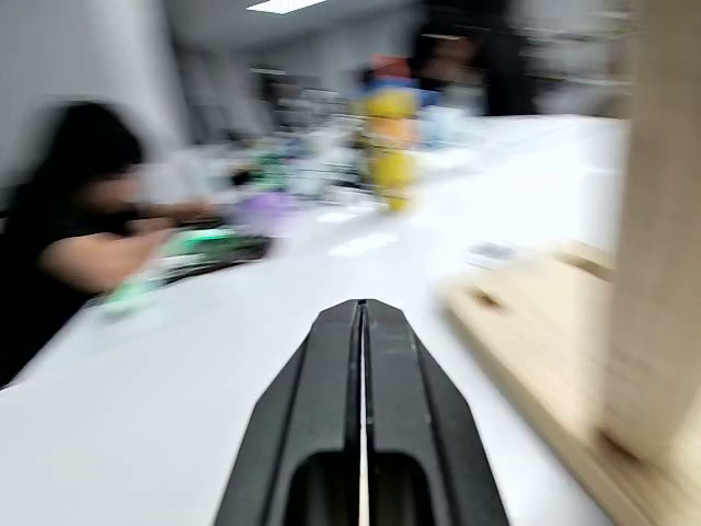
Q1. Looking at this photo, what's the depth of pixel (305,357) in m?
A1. ~0.069 m.

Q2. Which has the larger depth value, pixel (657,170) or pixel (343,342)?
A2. Pixel (657,170).

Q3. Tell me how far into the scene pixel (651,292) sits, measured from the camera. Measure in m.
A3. ~0.113 m.

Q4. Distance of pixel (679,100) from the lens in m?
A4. ~0.084 m.

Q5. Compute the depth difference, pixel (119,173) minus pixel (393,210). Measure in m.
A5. ~0.209 m.

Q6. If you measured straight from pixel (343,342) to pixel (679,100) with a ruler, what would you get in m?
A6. ~0.106 m.

